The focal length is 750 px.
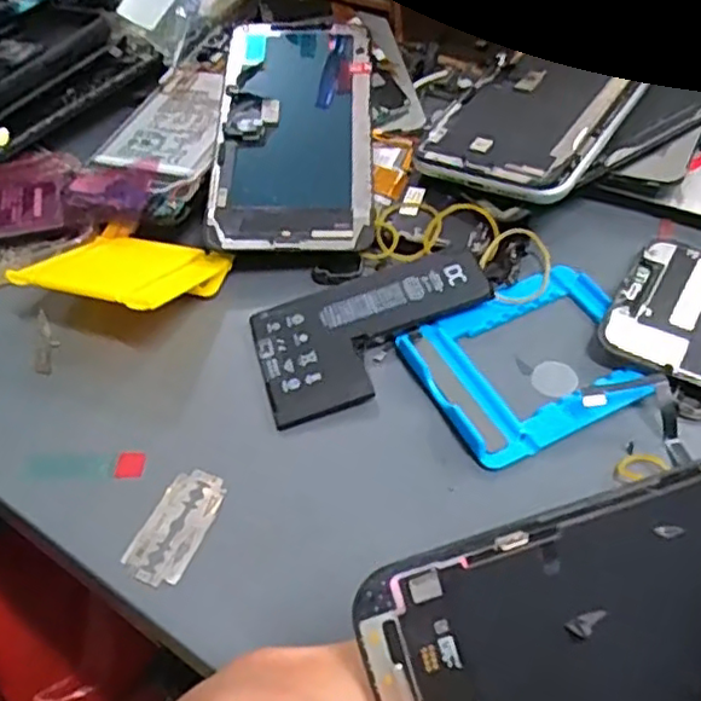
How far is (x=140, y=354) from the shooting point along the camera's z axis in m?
0.311

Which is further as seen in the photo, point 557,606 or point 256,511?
point 256,511

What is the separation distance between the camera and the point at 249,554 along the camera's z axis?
245 mm

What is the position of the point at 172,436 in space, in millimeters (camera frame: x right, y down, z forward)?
(-66, 32, 278)

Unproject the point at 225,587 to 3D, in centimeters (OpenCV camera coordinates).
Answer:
(-4.0, 7.6, 23.8)

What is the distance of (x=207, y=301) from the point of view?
32.2 centimetres

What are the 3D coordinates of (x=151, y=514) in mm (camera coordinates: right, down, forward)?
(-69, 57, 259)

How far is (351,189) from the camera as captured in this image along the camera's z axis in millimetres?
335

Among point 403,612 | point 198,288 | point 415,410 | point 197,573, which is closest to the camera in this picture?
point 403,612

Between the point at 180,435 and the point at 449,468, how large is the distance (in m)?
0.100

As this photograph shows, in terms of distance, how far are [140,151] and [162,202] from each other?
4.1 cm

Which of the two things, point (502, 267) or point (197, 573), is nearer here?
point (197, 573)

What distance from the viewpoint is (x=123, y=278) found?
11.76 inches

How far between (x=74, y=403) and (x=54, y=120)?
0.602 ft

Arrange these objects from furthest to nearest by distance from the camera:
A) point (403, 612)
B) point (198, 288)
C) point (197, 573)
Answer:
point (198, 288) > point (197, 573) > point (403, 612)

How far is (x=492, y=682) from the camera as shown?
0.520 ft

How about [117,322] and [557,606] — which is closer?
[557,606]

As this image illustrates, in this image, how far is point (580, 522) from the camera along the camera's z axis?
0.514 feet

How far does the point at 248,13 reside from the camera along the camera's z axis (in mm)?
453

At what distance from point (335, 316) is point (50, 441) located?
11.9 centimetres

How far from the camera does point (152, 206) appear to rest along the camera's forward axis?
13.24 inches

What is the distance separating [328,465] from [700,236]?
0.189 meters

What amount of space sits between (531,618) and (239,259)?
0.712 ft
